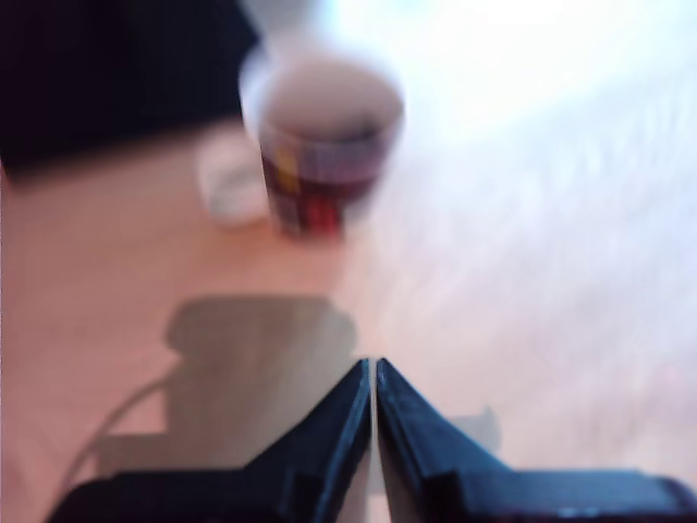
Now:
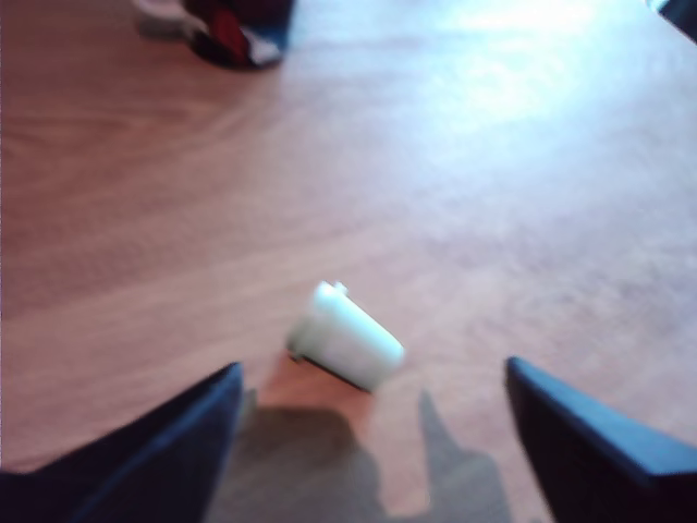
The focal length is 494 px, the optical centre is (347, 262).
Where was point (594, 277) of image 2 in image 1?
out of view
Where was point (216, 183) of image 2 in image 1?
hidden
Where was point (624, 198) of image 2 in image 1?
out of view
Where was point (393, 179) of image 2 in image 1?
[522, 345]
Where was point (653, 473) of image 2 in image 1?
on the gripper
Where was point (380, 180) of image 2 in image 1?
[509, 350]
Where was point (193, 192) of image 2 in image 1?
hidden
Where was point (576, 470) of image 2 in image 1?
on the gripper
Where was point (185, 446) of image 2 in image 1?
on the gripper
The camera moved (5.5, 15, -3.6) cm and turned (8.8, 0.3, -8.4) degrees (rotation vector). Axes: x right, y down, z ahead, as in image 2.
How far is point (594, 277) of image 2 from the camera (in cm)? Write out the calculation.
Same point in image 1: out of view, so can't triangulate
Depth ≈ 28.7 cm
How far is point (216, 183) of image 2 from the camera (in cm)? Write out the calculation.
Same point in image 1: hidden, so can't triangulate
Depth ≈ 26.5 cm
